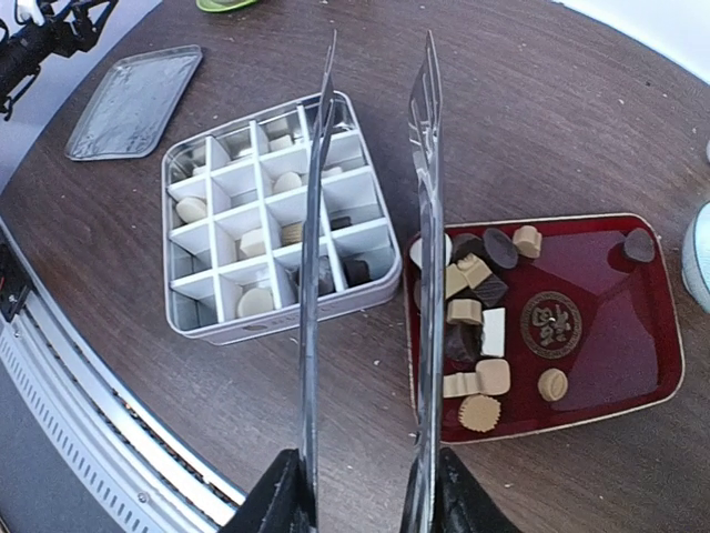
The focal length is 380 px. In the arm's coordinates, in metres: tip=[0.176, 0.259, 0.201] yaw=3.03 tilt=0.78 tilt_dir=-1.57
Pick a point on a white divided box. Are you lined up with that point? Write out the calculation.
White divided box: at (230, 167)
Where the gripper would land if lowered straight down: (396, 421)
Error right in the picture ≈ -0.129 m
Error up in the picture ≈ 0.204 m
Picture right, in the arm's axes = (cos(yaw), sin(yaw)) = (cos(3.03), sin(3.03)) = (-0.994, 0.111)
Picture up, in the arm's axes = (-sin(yaw), cos(yaw)) = (-0.111, -0.994)
Move = error right × picture right + error up × picture up = -0.129 × (-0.994, 0.111) + 0.204 × (-0.111, -0.994) = (0.106, -0.217) m
Goal = tip + move = (0.176, 0.259) + (0.106, -0.217) = (0.282, 0.042) m
Distance to move = √(0.106² + (-0.217)²) = 0.242 m
Lined up (within 0.02 m)? 0.242 ≥ 0.02, so no
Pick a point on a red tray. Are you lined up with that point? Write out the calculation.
Red tray: at (625, 366)
Where the gripper would land if lowered straight down: (396, 421)
Error right in the picture ≈ 0.199 m
Error up in the picture ≈ 0.023 m
Picture right, in the arm's axes = (cos(yaw), sin(yaw)) = (cos(3.03), sin(3.03)) = (-0.994, 0.111)
Picture up, in the arm's axes = (-sin(yaw), cos(yaw)) = (-0.111, -0.994)
Move = error right × picture right + error up × picture up = 0.199 × (-0.994, 0.111) + 0.023 × (-0.111, -0.994) = (-0.200, -0.001) m
Goal = tip + move = (0.176, 0.259) + (-0.200, -0.001) = (-0.024, 0.258) m
Distance to move = √((-0.200)² + (-0.001)²) = 0.200 m
Lined up (within 0.02 m)? 0.200 ≥ 0.02, so no
